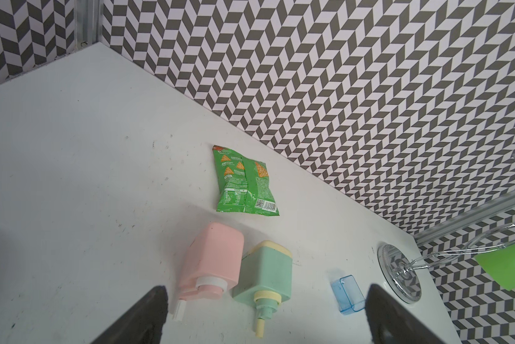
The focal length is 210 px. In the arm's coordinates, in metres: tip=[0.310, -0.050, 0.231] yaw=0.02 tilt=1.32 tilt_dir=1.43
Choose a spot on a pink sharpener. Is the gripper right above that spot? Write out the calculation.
Pink sharpener: at (214, 262)
Where the gripper would land: below the picture
Error right in the picture ≈ 0.033 m
Error up in the picture ≈ 0.070 m
Picture right, in the arm's axes = (cos(yaw), sin(yaw)) = (cos(0.02), sin(0.02)) = (1.000, 0.020)
Picture up, in the arm's axes = (-sin(yaw), cos(yaw)) = (-0.020, 1.000)
Move = error right × picture right + error up × picture up = 0.033 × (1.000, 0.020) + 0.070 × (-0.020, 1.000) = (0.032, 0.071) m
Goal = tip + move = (0.310, -0.050) + (0.032, 0.071) = (0.342, 0.021) m
Length of the move = √(0.032² + 0.071²) = 0.078 m
Lined up (within 0.02 m)? 0.078 ≥ 0.02, so no
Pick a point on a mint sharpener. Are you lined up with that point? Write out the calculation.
Mint sharpener: at (265, 271)
Where the gripper would land: below the picture
Error right in the picture ≈ 0.106 m
Error up in the picture ≈ 0.077 m
Picture right, in the arm's axes = (cos(yaw), sin(yaw)) = (cos(0.02), sin(0.02)) = (1.000, 0.020)
Picture up, in the arm's axes = (-sin(yaw), cos(yaw)) = (-0.020, 1.000)
Move = error right × picture right + error up × picture up = 0.106 × (1.000, 0.020) + 0.077 × (-0.020, 1.000) = (0.104, 0.079) m
Goal = tip + move = (0.310, -0.050) + (0.104, 0.079) = (0.414, 0.029) m
Length of the move = √(0.104² + 0.079²) = 0.131 m
Lined up (within 0.02 m)? 0.131 ≥ 0.02, so no
